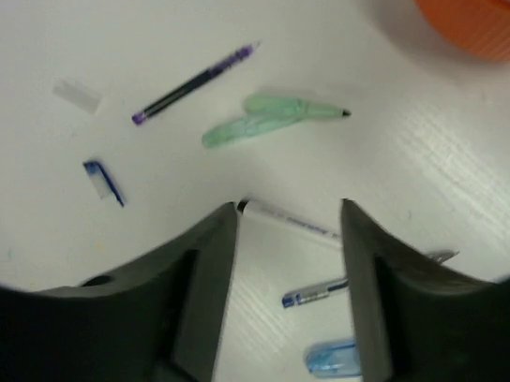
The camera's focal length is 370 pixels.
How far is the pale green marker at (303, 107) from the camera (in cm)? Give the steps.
Physical span ≈ 8.3 cm
Edge pixels: (245, 102), (349, 112)
Span in the image = √((349 - 245)² + (112 - 102)²) = 104 px
Depth = focal length × physical span / span in the image = 370 × 8.3 / 104 = 29.5 cm
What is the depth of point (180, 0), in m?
0.31
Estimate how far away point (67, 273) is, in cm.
31.2
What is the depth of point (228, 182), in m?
0.30
